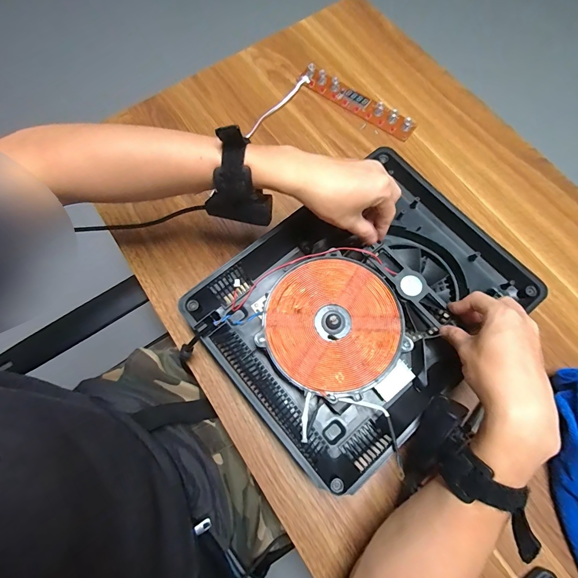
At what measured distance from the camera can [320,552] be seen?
36.7 centimetres

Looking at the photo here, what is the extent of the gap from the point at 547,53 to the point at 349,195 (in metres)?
2.318

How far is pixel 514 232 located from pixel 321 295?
30.1 centimetres

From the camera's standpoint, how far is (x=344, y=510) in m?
0.378

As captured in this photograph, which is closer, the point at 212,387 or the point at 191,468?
the point at 212,387

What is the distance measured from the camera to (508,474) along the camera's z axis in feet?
0.860

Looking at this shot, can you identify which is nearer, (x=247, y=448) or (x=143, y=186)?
(x=143, y=186)

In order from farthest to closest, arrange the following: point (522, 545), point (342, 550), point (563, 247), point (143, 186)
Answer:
point (563, 247) → point (342, 550) → point (143, 186) → point (522, 545)

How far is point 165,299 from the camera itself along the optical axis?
458 mm

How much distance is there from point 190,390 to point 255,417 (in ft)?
0.616

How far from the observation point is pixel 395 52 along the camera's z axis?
575 mm

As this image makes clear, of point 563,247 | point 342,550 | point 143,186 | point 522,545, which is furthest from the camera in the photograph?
point 563,247

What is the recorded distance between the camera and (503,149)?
0.524 meters

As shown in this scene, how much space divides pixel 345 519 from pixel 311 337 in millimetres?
202

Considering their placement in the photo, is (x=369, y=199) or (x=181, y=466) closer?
(x=369, y=199)

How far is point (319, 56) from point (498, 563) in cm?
73.3

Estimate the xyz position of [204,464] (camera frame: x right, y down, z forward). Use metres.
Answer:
(-0.129, 0.268, 0.521)

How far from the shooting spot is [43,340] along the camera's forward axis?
53.1cm

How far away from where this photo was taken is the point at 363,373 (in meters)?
0.372

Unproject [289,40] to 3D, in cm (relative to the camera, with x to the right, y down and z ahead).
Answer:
(0.0, -42.8, 58.8)

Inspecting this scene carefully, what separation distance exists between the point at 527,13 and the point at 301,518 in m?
2.645

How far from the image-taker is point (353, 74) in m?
0.560

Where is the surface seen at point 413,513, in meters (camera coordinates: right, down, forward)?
(0.111, 0.201, 0.307)
